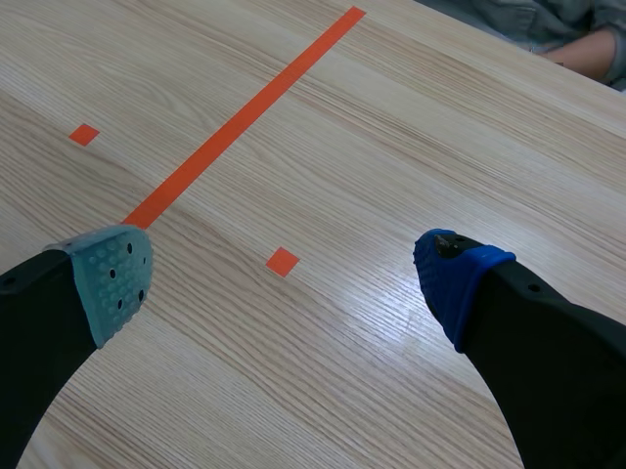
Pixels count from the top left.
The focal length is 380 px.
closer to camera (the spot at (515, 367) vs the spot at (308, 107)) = The spot at (515, 367).
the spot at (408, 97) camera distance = 408 mm.
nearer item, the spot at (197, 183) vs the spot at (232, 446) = The spot at (232, 446).
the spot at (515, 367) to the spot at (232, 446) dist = 219 mm.
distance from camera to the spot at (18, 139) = 333 mm.
